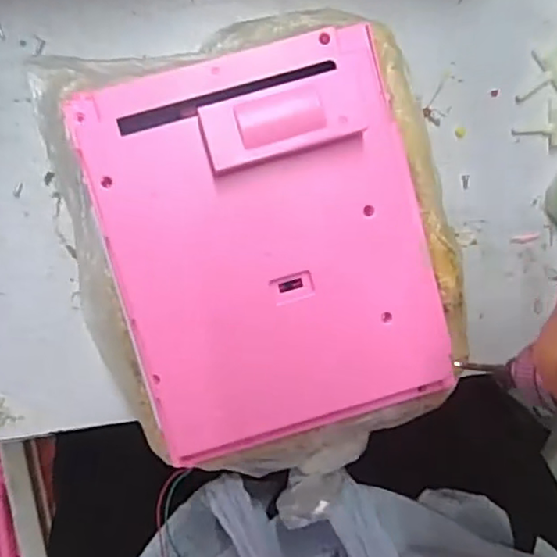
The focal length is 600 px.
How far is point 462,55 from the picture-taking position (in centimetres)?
29.9

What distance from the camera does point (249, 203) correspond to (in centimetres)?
24.0

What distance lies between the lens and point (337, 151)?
0.240 meters

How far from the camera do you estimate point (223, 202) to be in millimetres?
239

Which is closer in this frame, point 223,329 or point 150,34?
point 223,329

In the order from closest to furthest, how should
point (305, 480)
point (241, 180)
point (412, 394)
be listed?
point (241, 180) → point (412, 394) → point (305, 480)

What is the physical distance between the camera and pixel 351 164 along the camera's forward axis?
242 mm

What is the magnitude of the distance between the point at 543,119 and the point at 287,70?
14.6 cm

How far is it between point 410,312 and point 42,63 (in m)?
0.188

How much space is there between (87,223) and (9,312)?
0.081 metres

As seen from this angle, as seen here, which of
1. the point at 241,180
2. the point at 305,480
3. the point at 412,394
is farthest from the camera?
the point at 305,480

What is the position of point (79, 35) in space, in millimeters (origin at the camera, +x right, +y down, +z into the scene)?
(-94, -115, 284)

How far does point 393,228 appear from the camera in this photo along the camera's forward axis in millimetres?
246

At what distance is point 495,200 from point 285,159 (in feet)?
0.420

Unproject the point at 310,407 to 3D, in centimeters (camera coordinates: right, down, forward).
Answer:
(1.3, 5.4, 25.2)

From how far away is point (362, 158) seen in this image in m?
0.242

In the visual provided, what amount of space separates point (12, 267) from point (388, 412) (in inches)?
7.67

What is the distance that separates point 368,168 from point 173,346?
10.7 cm

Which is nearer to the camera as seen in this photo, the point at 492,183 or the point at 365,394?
the point at 365,394

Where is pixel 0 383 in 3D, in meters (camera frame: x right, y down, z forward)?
(-0.140, 0.053, 0.301)

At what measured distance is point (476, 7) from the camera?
0.297 meters

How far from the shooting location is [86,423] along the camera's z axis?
0.302 metres

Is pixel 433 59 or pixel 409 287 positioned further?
pixel 433 59
